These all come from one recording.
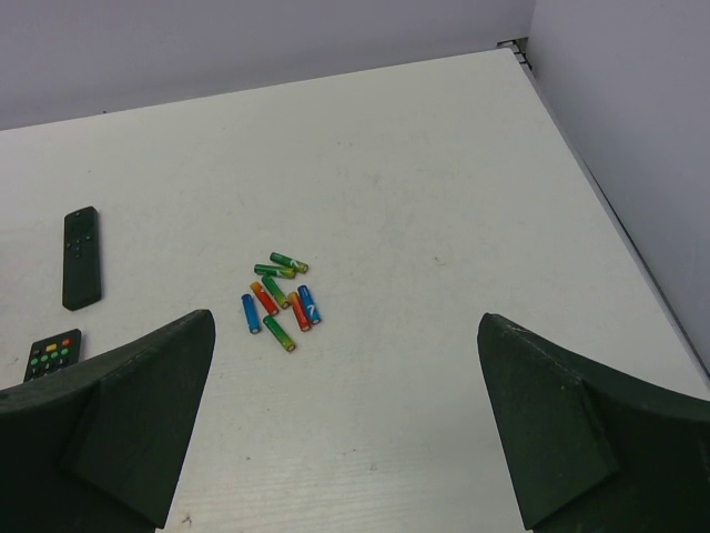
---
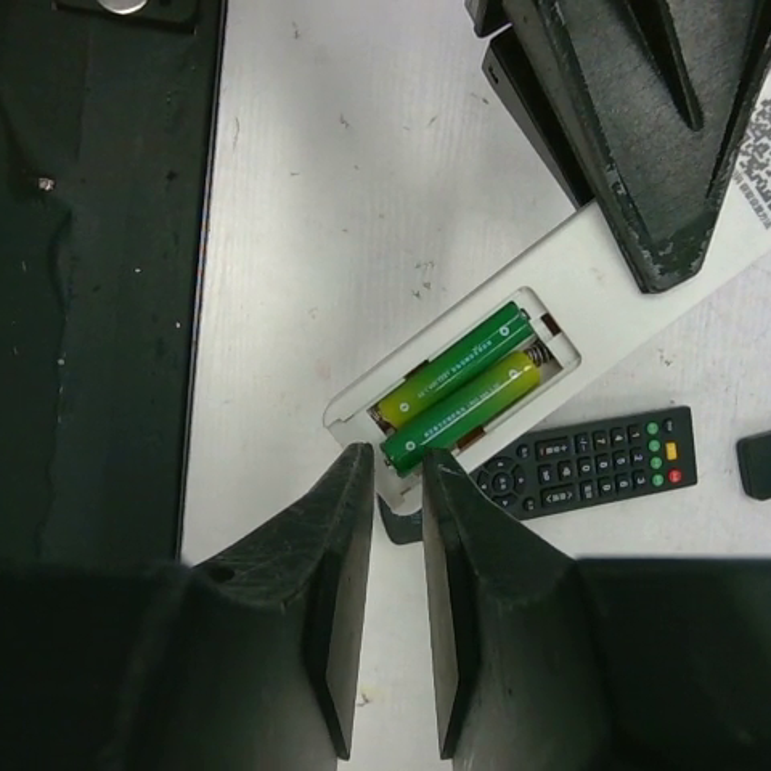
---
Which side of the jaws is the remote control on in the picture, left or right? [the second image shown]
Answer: right
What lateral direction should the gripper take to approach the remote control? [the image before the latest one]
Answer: left
